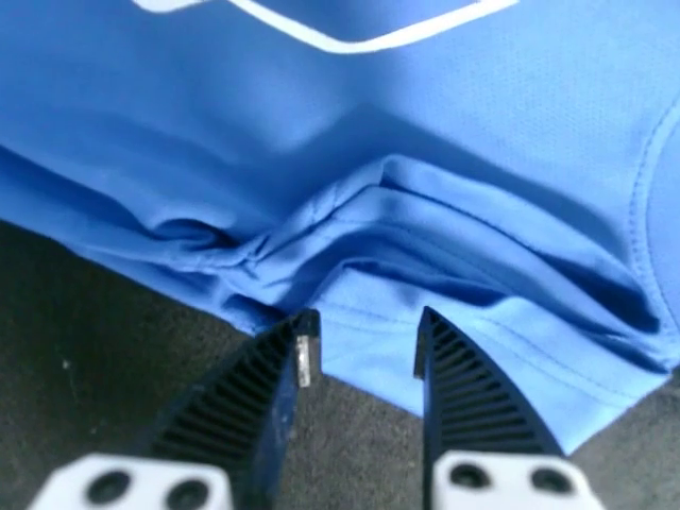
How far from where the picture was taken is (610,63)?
133 millimetres

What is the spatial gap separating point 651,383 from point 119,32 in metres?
0.19

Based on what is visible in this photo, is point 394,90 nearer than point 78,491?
No

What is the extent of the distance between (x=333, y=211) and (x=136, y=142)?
65 mm

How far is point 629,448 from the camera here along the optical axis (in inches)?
7.81

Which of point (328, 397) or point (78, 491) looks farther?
point (328, 397)

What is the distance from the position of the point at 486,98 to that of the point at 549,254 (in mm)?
52

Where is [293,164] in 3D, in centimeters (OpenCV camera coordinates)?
(-1.3, -2.7, 15.3)

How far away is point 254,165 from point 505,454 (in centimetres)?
10.9

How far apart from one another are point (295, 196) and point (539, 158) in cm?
7.6

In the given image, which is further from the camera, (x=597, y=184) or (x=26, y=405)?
(x=26, y=405)

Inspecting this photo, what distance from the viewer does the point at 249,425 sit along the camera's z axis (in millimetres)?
90

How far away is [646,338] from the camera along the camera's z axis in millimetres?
154

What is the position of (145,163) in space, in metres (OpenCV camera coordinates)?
(-0.059, -0.027, 0.152)

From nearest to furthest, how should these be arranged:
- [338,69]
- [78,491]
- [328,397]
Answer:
[78,491] < [338,69] < [328,397]

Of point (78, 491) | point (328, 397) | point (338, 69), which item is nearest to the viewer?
point (78, 491)

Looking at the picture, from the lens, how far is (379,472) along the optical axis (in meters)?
0.21

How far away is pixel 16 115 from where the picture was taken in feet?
0.48

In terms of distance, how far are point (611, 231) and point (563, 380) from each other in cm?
5.1

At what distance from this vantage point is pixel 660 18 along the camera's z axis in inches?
4.96

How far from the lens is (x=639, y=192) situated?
0.496 ft

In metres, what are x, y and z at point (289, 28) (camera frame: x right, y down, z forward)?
(-0.013, -0.061, 0.135)

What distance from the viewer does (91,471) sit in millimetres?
74
